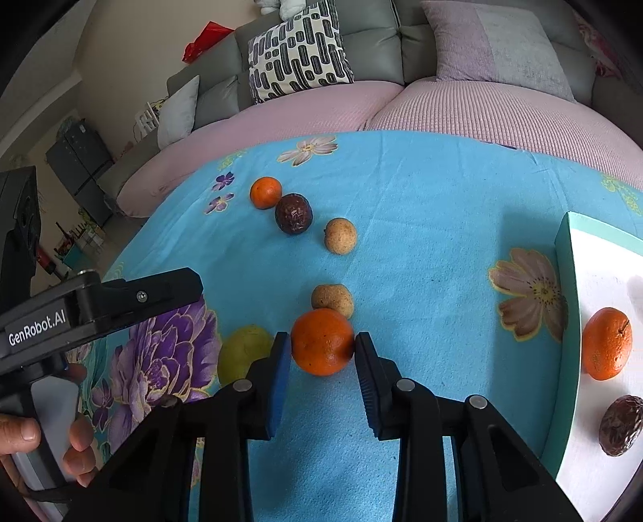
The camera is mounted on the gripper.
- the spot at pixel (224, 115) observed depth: 981 millimeters
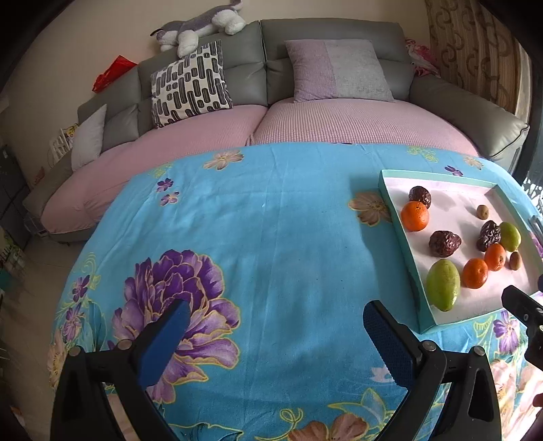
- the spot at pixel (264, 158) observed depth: 378 millimeters
